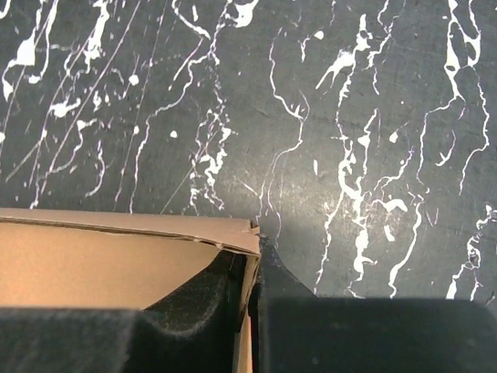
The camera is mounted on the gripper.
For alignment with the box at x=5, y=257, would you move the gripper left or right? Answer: It's left for the box at x=5, y=257.
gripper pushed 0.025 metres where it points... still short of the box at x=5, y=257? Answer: yes
